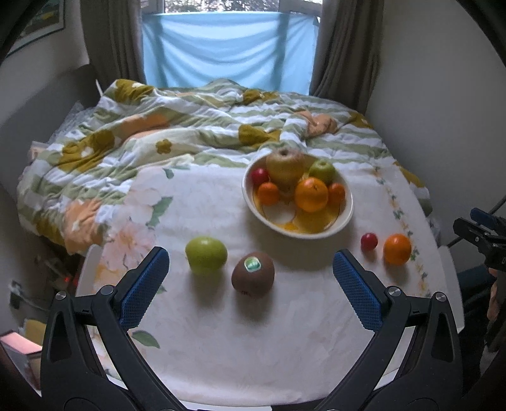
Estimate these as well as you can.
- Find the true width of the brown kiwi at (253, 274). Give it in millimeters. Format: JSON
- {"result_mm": 51}
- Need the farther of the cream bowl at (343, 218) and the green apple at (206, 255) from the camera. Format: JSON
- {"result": "cream bowl"}
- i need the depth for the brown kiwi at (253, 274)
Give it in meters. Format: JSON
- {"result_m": 0.216}
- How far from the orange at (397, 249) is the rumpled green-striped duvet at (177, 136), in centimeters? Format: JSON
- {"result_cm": 76.6}
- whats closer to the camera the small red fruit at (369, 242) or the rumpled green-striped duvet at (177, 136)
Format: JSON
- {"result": "small red fruit"}
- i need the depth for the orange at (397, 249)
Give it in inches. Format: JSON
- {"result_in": 9.5}
